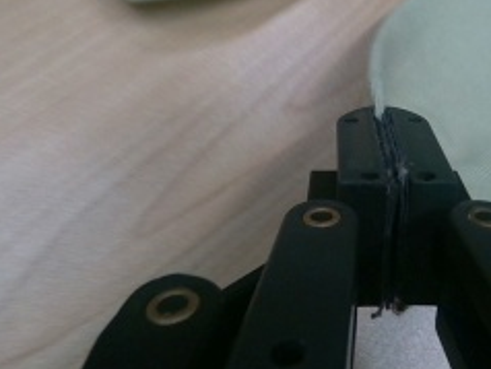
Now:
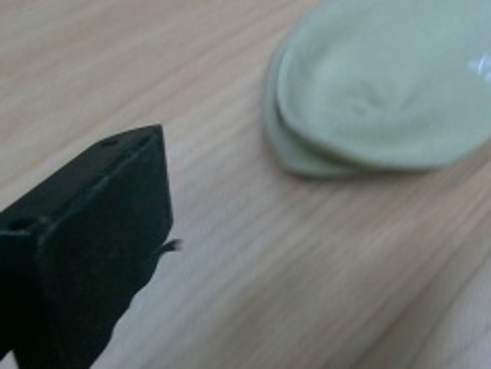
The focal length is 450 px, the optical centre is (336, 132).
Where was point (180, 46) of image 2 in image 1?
out of view
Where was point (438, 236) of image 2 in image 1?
[204, 83]
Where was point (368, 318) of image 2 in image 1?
[105, 166]
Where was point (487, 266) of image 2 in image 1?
[256, 113]
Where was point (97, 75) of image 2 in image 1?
out of view
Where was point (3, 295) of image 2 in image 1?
on the gripper
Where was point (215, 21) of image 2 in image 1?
out of view
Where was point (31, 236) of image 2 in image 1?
on the gripper
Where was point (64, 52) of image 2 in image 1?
out of view
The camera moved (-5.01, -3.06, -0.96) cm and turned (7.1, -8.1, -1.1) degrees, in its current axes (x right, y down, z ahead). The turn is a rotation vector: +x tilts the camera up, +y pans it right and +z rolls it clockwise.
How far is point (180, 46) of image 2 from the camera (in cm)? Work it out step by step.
Same point in image 1: out of view, so can't triangulate
Depth ≈ 16.9 cm
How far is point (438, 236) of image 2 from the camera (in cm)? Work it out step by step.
Same point in image 1: (204, 83)
Lens distortion: small
With the camera's turn undone = (204, 83) rotated by (-7.1, 8.1, 1.1) degrees = (272, 138)
Shift in x = 272 - 438 = -166 px
Pixels from centre = 272 - 336 = -64 px
Depth = (focal length * move right - pixels from centre * move ahead) / shift = (450 * (-5.01) - (-64) * (-0.96)) / (-166) = (-2254.5 - 61.44) / (-166) = -2315.94 / (-166) = 14.0 cm
